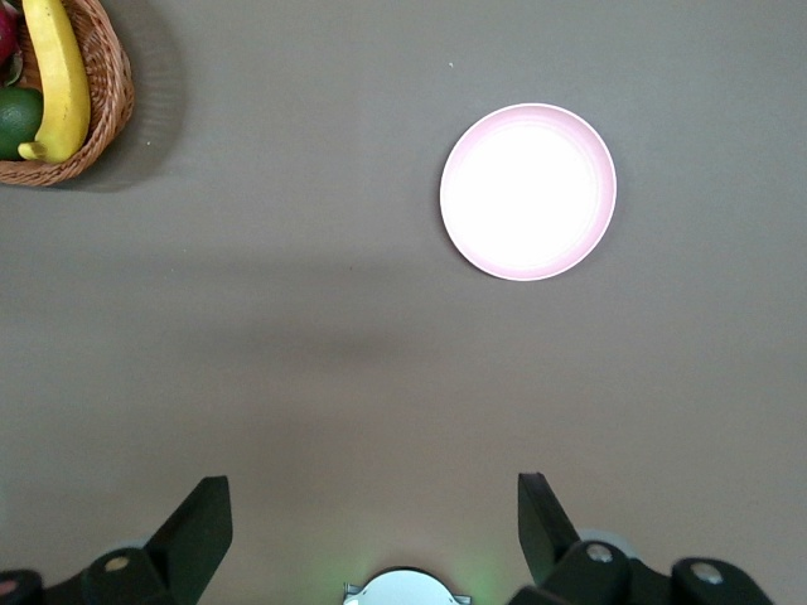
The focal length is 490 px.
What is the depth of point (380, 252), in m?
0.598
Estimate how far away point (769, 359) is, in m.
0.591
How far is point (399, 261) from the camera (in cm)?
59.8
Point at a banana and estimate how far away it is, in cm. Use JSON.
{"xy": [59, 138], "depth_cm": 52.3}
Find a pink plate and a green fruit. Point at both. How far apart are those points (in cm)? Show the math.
Pink plate: pixel (527, 188), depth ~ 56.2 cm
Green fruit: pixel (20, 103), depth ~ 52.6 cm
Difference across the image ~ 56.5 cm
Depth difference = 56.2 - 52.6 = 3.6 cm
Distance = sqrt(difference across the image**2 + depth difference**2) = sqrt(56.5**2 + 3.6**2) = 56.6 cm
